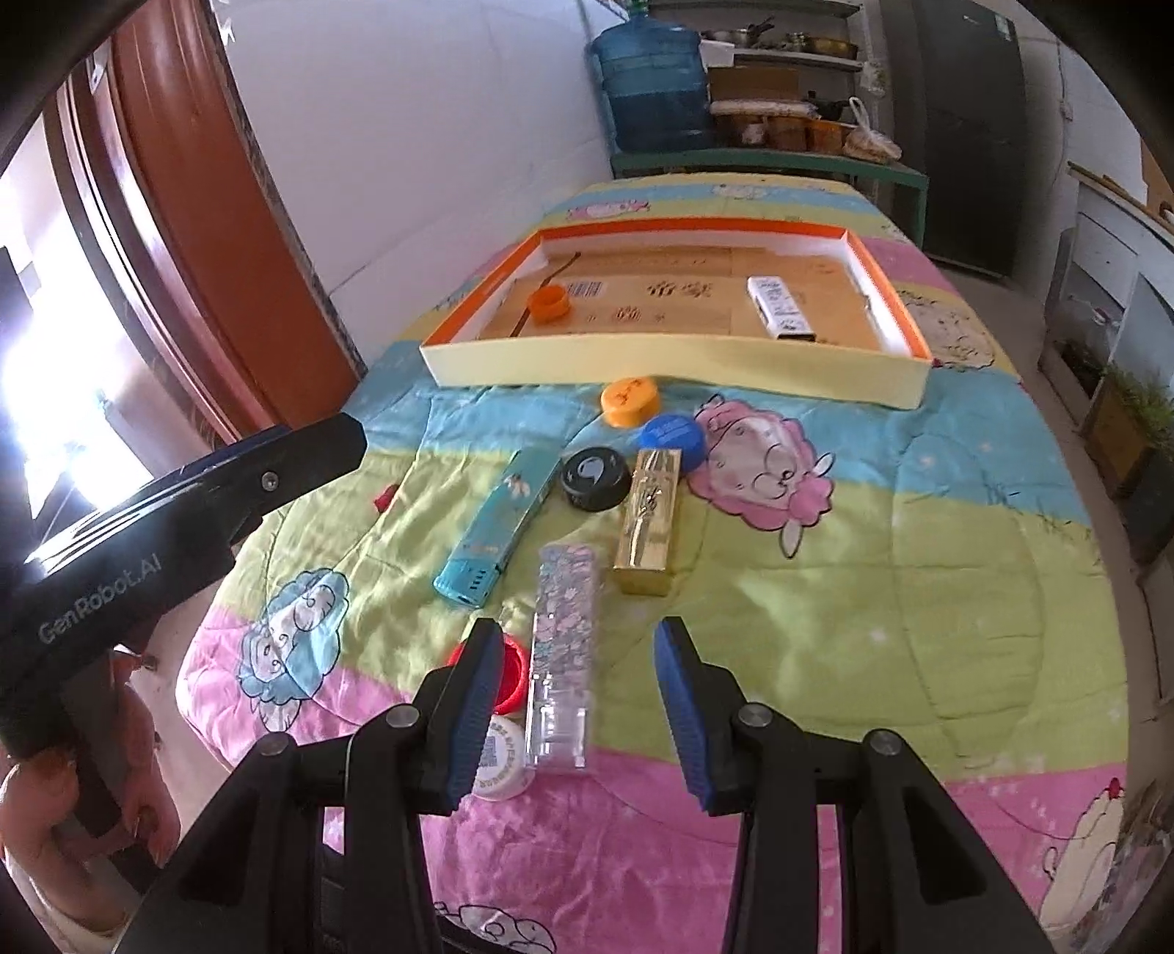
(1) Teleop here, how wide is the black cap at (596, 478) so I can set the jaws? I need it in millimetres.
Solution: about 30 millimeters
(2) Is the gold box at (646, 531)'s width under 8.1 millimeters?
Solution: no
(3) How far from the camera would you say the black cap at (596, 478) is? I need it in millimetres.
Solution: about 192 millimeters
(4) Checking: how far is the gold box at (646, 531) from my camera right now? I need it in millimetres.
Solution: about 164 millimeters
